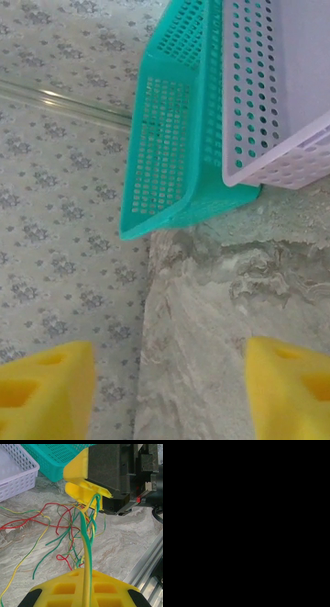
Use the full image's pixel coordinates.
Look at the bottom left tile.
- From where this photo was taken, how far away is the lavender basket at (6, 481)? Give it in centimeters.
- Around 29.3cm.
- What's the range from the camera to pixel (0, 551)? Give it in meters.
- 0.303m or so.
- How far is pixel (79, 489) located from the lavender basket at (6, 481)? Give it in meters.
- roughly 0.193m
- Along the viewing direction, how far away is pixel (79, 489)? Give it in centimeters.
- Around 19.9cm.
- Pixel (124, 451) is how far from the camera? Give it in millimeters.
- It's roughly 144mm from the lens.
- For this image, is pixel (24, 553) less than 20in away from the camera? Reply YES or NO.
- YES
